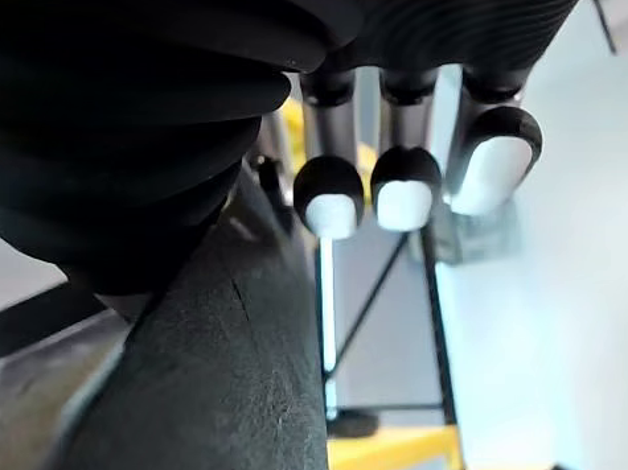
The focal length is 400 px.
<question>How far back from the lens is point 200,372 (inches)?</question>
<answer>The depth is 2.9 in.</answer>
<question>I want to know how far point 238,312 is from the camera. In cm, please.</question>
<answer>8.7 cm, roughly.</answer>
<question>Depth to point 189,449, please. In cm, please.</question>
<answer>I'd estimate 6.6 cm.</answer>
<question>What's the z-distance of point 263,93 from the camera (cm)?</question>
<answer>About 6.5 cm from the camera.</answer>
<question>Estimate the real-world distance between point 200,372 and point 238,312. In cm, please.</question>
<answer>Somewhere around 1.6 cm.</answer>
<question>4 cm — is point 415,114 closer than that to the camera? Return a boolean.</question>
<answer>false</answer>
